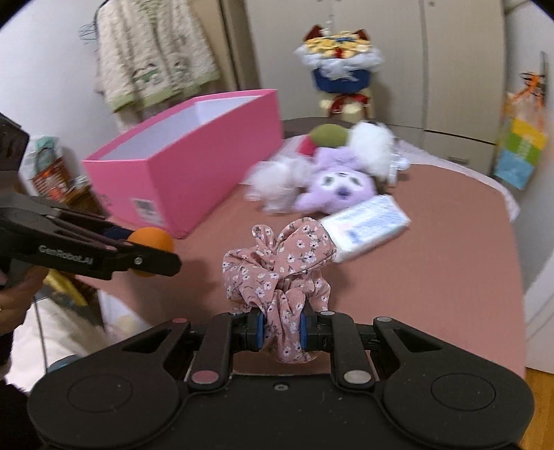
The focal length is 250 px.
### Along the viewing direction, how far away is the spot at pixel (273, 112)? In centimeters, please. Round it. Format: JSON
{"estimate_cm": 40}

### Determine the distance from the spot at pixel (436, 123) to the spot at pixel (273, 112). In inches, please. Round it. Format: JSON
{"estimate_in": 32}

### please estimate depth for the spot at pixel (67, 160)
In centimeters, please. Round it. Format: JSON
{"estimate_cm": 107}

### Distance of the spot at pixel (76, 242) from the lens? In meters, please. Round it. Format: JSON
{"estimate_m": 0.11}

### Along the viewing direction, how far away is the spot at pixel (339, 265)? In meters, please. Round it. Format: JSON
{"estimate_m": 0.24}

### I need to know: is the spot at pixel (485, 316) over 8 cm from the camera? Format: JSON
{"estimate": true}

